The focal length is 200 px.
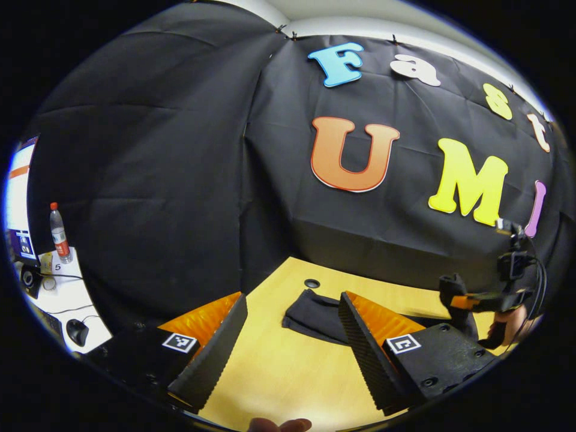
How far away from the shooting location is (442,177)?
1.607 feet

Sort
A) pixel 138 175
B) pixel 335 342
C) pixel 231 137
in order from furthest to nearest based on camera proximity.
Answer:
pixel 231 137, pixel 138 175, pixel 335 342

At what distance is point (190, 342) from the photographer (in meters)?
0.06

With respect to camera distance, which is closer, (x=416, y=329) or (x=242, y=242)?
(x=416, y=329)

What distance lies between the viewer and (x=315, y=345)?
332 millimetres

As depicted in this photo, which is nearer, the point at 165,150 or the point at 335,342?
the point at 335,342

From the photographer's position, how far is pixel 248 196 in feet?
2.55

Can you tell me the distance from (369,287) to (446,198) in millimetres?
453

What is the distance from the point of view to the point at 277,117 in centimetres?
67.9

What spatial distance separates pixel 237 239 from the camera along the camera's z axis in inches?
31.45

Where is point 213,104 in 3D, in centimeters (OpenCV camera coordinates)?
(-28.7, -47.7, 57.4)

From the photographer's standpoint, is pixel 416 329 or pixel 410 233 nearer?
pixel 416 329

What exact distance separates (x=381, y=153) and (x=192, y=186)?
68.9 centimetres

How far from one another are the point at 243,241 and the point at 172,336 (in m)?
0.78

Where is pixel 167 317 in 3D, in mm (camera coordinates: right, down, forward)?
(-561, 520, 633)

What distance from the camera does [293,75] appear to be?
617 mm

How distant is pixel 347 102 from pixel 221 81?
513mm

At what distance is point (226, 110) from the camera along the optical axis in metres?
0.61

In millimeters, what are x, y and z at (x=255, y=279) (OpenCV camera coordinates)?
(-156, 344, 859)

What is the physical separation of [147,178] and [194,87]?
418 millimetres

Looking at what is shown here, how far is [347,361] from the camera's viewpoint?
0.28 m

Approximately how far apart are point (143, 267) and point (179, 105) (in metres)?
0.69

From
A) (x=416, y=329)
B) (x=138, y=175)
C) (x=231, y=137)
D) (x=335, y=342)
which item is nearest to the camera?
(x=416, y=329)
